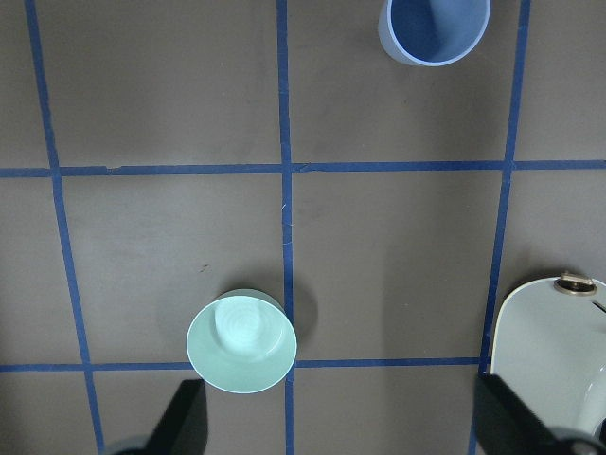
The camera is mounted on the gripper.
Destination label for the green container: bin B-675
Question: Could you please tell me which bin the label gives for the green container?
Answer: The label gives bin B-675.

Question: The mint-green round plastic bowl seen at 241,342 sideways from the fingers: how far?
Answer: left: 3.5 in

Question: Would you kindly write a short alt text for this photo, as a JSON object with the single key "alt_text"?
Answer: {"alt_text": "Overhead view of a grey surface marked with a grid of blue lines, with a few pale containers on it and dark gripper fingers at the bottom edge"}

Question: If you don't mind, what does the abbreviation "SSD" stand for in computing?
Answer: Solid-state drive

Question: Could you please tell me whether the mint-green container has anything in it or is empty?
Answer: It looks empty

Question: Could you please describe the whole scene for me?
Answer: The camera looks down at a grey surface divided by blue lines into a grid. A pale green container sits at the lower left, a light blue cup-like container is at the top, and a white rounded object with a metallic part is at the right edge. Dark gripper fingers show at the bottom corners.

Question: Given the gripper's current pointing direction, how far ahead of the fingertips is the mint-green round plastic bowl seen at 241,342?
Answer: 13.8 in

